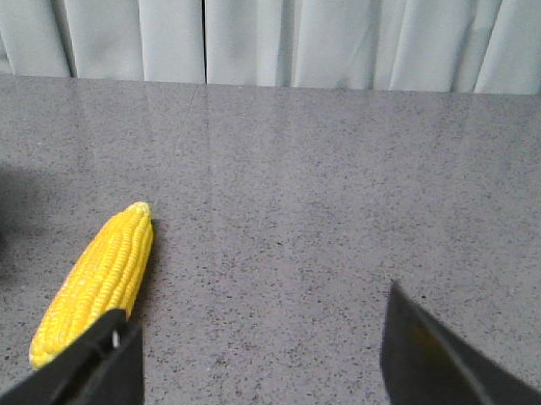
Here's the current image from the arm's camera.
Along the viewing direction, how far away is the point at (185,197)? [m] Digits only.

0.510

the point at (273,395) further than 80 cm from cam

nope

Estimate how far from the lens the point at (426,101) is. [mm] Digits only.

726

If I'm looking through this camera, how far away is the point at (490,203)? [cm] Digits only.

52.6

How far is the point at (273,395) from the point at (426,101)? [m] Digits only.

0.521

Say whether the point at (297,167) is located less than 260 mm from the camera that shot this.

nope

